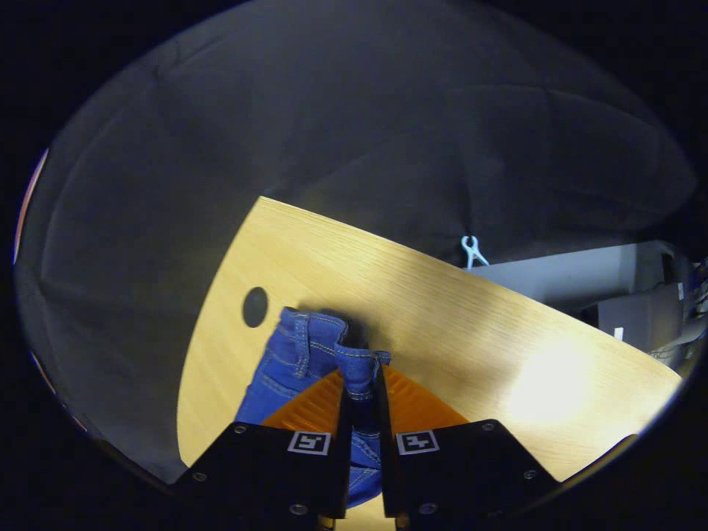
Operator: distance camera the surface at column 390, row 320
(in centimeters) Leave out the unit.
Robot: 17.6
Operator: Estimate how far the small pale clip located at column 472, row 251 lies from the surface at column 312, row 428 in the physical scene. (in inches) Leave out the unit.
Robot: 29.2
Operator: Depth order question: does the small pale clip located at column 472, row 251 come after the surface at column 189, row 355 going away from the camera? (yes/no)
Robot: Yes
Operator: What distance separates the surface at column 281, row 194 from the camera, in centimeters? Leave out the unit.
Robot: 36.3
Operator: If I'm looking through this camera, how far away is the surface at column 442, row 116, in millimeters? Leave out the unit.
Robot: 293
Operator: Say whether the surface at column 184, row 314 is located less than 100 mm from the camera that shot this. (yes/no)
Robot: No
